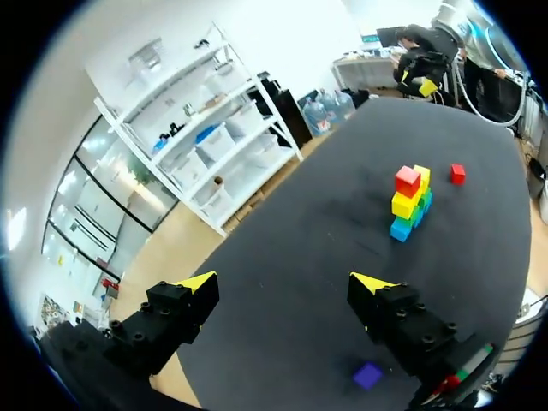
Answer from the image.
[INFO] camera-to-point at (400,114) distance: 0.48 m.
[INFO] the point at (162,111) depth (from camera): 1.26 m.
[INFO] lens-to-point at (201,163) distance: 1.31 m.
